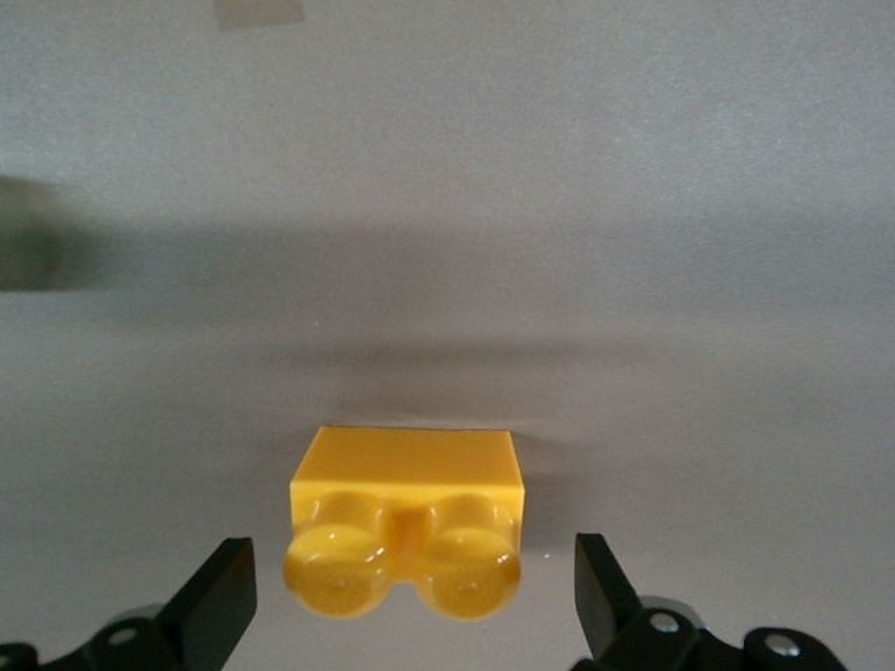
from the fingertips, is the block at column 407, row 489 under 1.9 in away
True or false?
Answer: true
